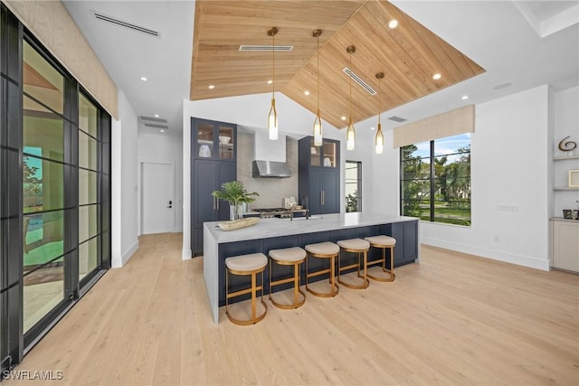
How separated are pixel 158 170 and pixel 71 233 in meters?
4.63

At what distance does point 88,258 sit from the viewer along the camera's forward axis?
3176 mm

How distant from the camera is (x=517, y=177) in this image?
4027 mm

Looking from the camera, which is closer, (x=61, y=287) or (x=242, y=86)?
(x=61, y=287)

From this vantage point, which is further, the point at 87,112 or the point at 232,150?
the point at 232,150

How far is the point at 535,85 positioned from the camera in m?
3.69

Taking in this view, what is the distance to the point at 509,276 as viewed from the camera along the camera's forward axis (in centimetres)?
341

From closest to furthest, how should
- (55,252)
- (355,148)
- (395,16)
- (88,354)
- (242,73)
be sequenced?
(88,354)
(55,252)
(395,16)
(242,73)
(355,148)

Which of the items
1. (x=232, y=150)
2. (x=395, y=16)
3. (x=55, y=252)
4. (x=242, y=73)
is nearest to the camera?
(x=55, y=252)

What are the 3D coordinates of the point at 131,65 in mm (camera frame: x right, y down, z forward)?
(-2225, -1798, 3125)

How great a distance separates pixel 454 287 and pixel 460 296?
0.29 metres

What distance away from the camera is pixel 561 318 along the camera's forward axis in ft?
7.43

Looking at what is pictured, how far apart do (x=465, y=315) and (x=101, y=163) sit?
5.37m

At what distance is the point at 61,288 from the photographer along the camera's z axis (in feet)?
7.98

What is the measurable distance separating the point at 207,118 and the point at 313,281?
3727mm

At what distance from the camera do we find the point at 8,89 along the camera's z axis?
1605mm

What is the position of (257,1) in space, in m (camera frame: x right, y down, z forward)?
(-0.35, -2.07, 2.39)

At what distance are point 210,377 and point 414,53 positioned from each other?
4.50m

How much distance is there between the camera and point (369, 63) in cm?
373

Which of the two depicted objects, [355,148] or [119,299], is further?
[355,148]

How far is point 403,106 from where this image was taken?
4.64 meters

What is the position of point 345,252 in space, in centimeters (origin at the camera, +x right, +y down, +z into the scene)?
(87, 93, 346)

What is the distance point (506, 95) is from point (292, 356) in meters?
5.54
